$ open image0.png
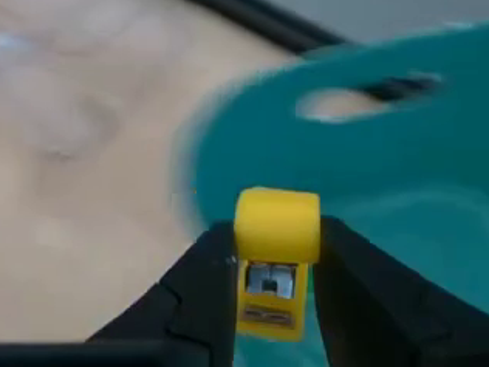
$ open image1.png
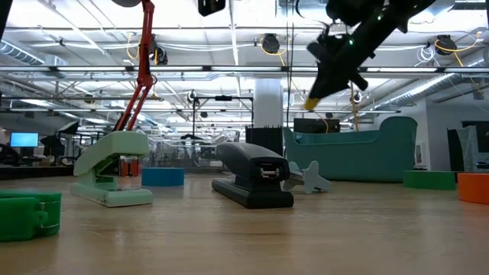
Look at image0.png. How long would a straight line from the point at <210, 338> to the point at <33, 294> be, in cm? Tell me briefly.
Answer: About 26.7 centimeters, straight-line.
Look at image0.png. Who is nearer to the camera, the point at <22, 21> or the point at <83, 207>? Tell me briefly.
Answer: Should be the point at <83, 207>.
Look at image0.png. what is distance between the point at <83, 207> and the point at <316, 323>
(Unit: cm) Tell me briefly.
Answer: Straight line: 15.9 centimeters.
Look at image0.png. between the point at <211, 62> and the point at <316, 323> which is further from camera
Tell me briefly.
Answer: My answer is the point at <211, 62>.
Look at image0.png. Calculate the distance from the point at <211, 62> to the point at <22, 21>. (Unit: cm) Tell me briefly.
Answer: It's about 17.0 centimeters.
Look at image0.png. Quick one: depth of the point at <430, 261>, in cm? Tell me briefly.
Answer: 28.5 centimeters from the camera.
